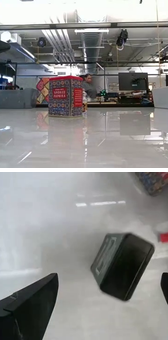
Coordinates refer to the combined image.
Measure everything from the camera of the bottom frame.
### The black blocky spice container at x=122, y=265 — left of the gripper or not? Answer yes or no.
no

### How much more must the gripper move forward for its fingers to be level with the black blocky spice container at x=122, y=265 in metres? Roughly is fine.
It's 0.03 m.

